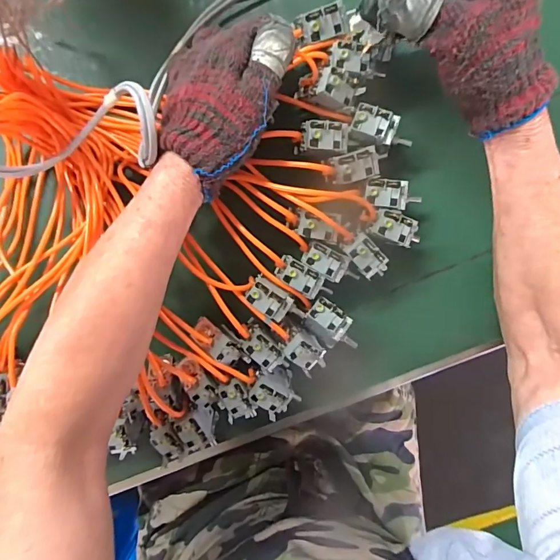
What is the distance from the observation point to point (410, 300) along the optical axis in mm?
411

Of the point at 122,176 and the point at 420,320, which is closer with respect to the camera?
the point at 122,176

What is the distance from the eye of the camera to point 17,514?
0.22 metres

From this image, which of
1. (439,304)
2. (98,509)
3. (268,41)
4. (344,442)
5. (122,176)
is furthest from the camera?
(344,442)

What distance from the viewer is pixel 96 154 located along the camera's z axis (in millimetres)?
369

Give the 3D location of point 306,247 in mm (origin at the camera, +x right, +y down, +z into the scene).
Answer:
(23, -29, 364)

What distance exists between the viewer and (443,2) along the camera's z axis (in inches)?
10.46

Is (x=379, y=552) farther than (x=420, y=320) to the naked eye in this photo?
No

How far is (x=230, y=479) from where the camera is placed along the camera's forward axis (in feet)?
1.56

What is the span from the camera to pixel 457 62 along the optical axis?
27.5cm

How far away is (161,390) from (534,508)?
295mm

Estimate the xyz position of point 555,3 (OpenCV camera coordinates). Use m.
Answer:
(0.327, -0.328, 0.479)

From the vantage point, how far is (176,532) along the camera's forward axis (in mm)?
483

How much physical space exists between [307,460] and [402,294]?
23.7 cm

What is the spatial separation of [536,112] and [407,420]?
37.7cm

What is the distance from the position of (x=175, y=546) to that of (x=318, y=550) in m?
0.25

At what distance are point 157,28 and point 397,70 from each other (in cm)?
23.2

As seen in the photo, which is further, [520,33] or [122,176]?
[122,176]

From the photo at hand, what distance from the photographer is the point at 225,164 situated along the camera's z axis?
0.999 feet

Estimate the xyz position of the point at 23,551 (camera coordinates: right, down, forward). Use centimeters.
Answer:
(-13.5, 14.3, 21.2)

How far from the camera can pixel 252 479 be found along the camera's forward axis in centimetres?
48.1

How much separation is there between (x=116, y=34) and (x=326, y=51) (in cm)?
20.8

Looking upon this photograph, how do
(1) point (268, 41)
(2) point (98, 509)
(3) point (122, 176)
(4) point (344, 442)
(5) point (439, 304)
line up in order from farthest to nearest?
(4) point (344, 442)
(5) point (439, 304)
(3) point (122, 176)
(1) point (268, 41)
(2) point (98, 509)
